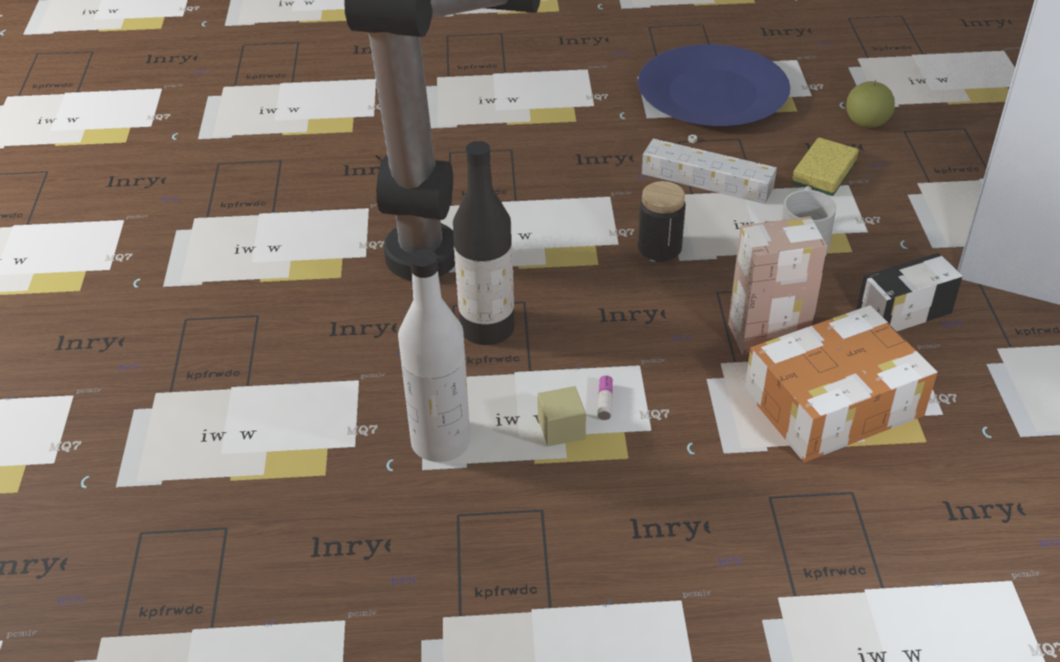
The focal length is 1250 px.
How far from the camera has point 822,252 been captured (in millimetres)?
1596

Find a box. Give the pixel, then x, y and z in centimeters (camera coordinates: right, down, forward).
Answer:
[709,170], at (27.9, -24.9, 194.5)

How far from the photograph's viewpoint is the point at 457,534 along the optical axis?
4.867ft

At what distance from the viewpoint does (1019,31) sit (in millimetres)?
2311

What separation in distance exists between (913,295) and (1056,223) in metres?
0.215

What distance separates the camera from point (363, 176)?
201.1 cm

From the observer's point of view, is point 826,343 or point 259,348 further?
point 259,348

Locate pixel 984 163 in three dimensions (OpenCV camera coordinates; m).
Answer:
(0.731, -0.270, 2.012)

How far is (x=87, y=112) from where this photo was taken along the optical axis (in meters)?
2.162

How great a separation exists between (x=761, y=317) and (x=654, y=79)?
683mm

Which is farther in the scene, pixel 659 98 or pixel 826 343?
pixel 659 98

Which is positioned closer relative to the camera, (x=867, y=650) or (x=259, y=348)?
(x=867, y=650)

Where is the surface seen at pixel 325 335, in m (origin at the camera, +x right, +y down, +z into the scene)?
(-0.285, 0.006, 1.739)

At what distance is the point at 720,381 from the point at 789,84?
72.0 centimetres

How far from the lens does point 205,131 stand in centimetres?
211.2

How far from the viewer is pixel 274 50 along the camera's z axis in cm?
230.4

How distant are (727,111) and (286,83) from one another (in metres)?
0.775

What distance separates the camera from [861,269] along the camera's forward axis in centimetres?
182.5
